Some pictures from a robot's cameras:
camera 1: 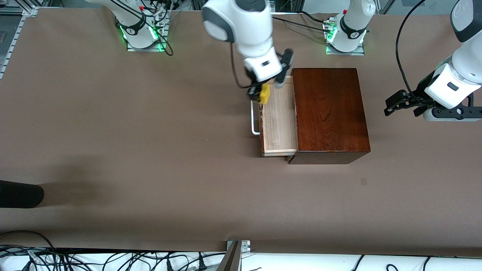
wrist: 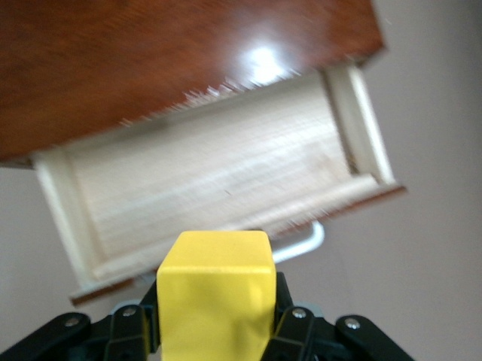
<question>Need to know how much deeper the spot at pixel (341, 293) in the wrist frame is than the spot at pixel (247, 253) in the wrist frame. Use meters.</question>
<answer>roughly 0.325 meters</answer>
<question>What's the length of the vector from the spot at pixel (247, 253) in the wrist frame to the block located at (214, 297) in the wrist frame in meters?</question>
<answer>roughly 0.025 meters</answer>
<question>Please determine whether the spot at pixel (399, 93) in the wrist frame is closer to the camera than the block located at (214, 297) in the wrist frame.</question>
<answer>nope</answer>
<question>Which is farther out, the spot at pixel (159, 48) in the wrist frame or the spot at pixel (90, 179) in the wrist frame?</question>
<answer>the spot at pixel (90, 179) in the wrist frame</answer>
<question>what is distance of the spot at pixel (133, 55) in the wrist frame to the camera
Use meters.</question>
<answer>roughly 0.238 meters</answer>
